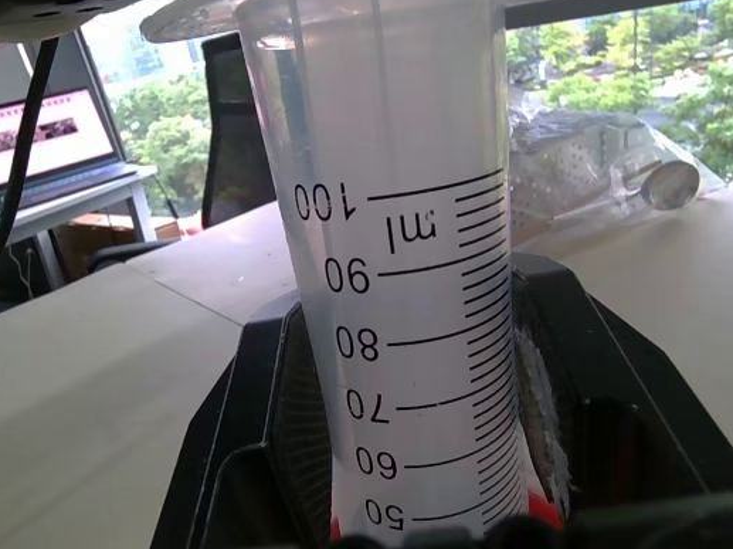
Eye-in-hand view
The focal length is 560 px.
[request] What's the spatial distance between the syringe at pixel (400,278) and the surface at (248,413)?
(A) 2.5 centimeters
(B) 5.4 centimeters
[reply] A
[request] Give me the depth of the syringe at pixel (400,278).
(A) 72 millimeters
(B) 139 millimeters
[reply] A
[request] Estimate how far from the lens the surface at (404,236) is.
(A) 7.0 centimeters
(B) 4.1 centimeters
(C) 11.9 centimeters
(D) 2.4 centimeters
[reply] A
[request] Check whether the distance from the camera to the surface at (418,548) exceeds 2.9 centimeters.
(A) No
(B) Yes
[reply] B
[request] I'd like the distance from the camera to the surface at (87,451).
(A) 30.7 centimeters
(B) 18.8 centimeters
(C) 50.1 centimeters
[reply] A
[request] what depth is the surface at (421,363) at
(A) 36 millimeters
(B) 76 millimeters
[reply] B
